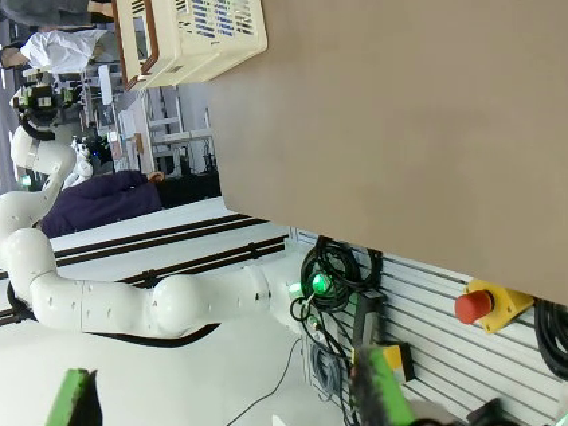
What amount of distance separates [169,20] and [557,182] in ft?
2.03

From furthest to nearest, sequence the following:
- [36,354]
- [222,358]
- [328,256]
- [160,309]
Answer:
[222,358] → [36,354] → [328,256] → [160,309]

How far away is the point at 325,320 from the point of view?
1045mm

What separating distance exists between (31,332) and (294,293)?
113.4 centimetres

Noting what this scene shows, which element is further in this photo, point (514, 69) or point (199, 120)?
point (199, 120)

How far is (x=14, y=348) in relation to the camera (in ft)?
5.10

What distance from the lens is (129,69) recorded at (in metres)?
1.07

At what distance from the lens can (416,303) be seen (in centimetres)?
80.6

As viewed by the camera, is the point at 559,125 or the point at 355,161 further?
the point at 355,161

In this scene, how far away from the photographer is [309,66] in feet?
2.35

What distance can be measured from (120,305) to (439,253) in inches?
24.51

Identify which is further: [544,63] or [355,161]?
[355,161]

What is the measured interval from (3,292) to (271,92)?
1.32 m

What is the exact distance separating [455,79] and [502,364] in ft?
1.35

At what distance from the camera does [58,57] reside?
3534mm

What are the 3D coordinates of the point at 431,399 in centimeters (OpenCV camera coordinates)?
(27.0, 32.7, 79.4)

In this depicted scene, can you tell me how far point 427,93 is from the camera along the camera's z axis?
0.50 metres

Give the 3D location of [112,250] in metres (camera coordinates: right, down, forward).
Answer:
(-0.603, 0.130, 1.623)

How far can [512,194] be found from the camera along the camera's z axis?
42.7 cm

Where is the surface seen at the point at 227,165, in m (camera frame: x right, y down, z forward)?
(-0.133, -0.112, 1.140)

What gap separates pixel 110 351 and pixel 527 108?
1.74m

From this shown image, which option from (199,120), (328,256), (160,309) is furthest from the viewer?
(199,120)

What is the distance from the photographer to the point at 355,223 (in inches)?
27.25
